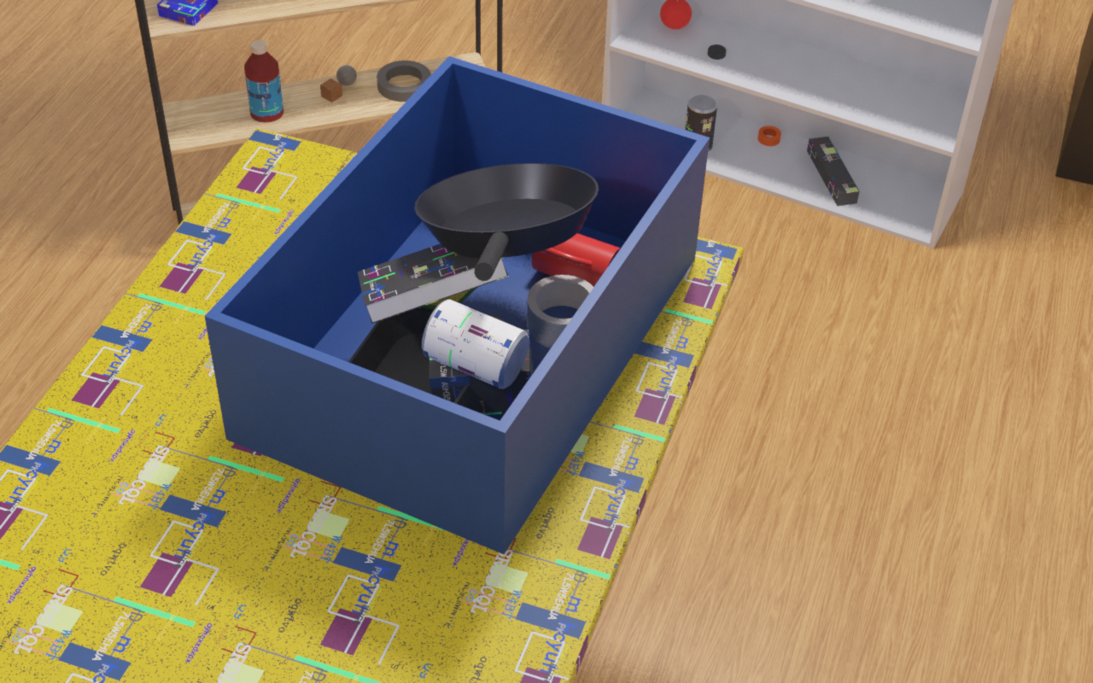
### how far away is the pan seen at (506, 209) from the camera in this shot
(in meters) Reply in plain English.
I'd estimate 2.16 m.

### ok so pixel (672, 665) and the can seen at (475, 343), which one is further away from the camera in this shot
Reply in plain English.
Pixel (672, 665) is farther.

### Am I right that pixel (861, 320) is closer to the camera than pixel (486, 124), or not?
no

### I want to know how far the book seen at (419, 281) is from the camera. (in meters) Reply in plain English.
It's 2.02 m away.

